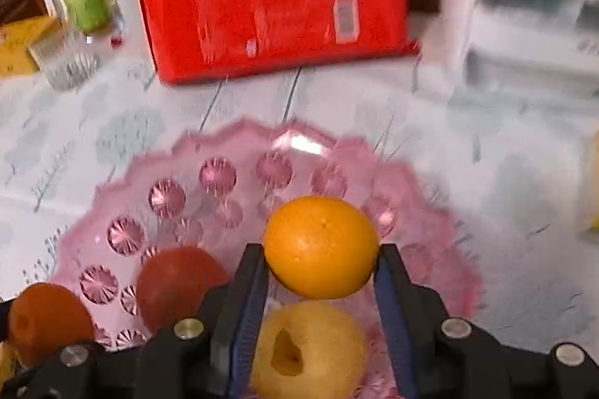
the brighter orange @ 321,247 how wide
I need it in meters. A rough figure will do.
Around 0.03 meters, I'd say.
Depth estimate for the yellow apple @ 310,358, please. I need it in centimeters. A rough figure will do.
Approximately 18 centimeters.
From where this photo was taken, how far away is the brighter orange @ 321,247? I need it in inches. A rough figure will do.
Its depth is about 4 inches.
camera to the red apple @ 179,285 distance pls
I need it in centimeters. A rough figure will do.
21 centimeters or so.
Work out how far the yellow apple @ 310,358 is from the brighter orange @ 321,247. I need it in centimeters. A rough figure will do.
I get 11 centimeters.
